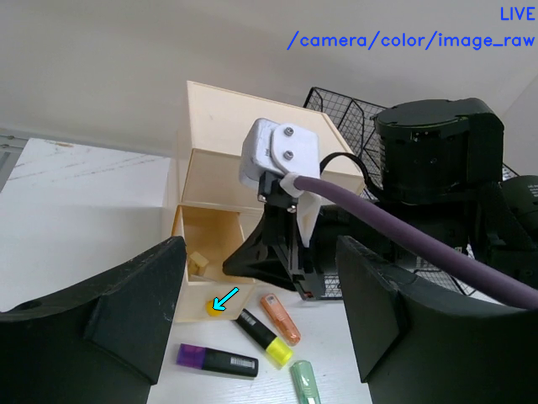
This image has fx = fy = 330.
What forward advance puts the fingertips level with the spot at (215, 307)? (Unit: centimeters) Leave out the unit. 5.4
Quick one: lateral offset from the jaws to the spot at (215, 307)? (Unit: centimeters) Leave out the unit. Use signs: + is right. -5.3
